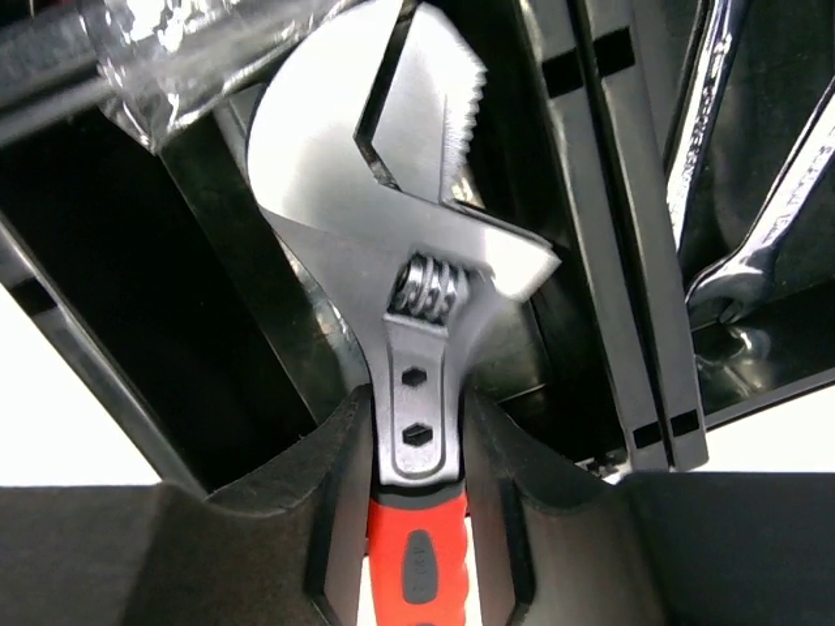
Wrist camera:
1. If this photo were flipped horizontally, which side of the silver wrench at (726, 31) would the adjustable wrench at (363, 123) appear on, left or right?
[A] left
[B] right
[B] right
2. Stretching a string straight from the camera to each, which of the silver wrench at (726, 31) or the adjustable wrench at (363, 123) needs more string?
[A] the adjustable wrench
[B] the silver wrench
[B] the silver wrench
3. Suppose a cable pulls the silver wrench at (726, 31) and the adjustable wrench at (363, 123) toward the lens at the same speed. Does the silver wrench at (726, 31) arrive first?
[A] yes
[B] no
[B] no
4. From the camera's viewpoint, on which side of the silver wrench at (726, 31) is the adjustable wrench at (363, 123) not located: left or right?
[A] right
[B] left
[A] right
